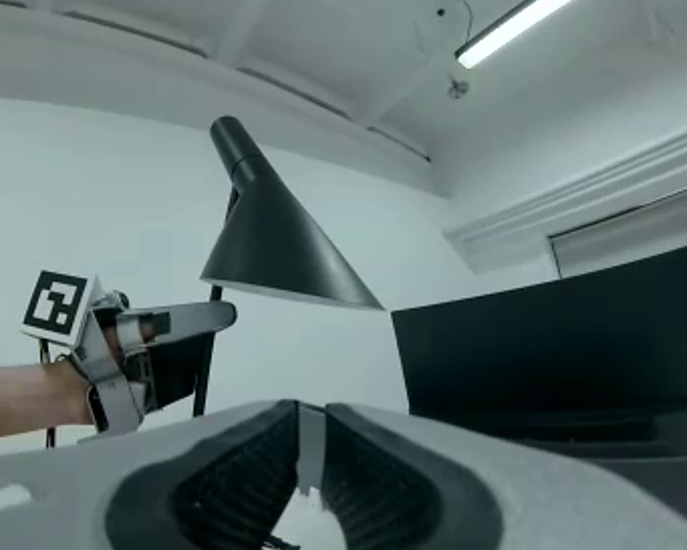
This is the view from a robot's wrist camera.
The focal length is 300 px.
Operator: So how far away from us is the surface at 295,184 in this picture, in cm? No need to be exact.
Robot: 213 centimetres.
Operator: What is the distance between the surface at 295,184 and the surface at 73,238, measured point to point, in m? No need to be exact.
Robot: 1.47 metres.
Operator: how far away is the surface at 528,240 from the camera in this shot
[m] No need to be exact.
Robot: 3.19 metres.
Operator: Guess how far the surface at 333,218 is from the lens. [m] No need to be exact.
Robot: 2.29 metres.
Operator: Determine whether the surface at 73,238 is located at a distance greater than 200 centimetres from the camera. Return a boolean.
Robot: False
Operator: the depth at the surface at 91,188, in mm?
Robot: 1220 millimetres.
